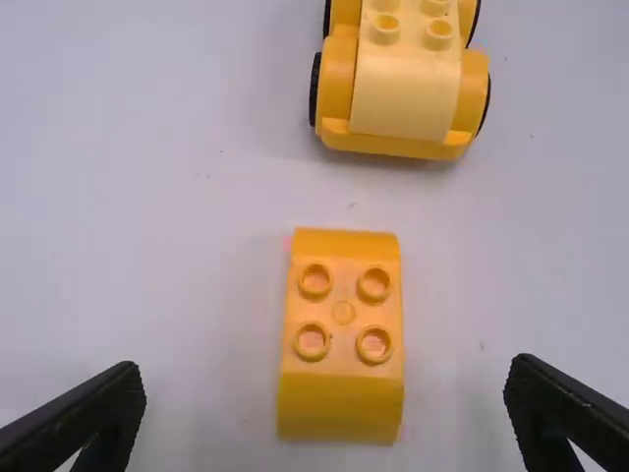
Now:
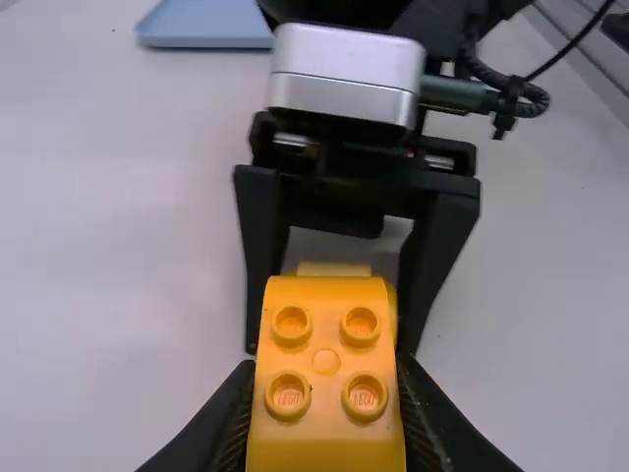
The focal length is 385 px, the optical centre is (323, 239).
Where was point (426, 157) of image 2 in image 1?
moved
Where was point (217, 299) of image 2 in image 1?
[272, 16]
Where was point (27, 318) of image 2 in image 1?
[66, 27]
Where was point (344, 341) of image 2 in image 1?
moved
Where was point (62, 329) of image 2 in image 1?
[108, 38]
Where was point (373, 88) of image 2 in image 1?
out of view
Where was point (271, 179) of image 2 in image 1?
moved
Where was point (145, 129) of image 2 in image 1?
out of view
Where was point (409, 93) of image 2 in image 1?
moved
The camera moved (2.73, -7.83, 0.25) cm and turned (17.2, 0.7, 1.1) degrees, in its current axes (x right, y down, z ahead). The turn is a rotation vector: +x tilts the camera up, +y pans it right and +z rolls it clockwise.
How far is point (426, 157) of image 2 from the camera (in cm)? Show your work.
Match in image 1: it moved, so can't triangulate
Depth ≈ 16.4 cm
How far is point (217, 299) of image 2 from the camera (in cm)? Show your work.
Match in image 1: (272, 16)
Lens distortion: small
Without the rotation = (272, 16) rotated by (-17.2, -0.7, -1.1) degrees = (270, 152)
Parallax in y = 152 − 299 = -147 px
Pixels from centre = 152 − 239 = -87 px
Depth = (focal length × move down − pixels from centre × move ahead) ÷ parallax = (385 × (-7.83) − (-87) × 0.25) ÷ (-147) = (-3014.55 − (-21.75)) ÷ (-147) = -2992.8 ÷ (-147) = 20.4 cm
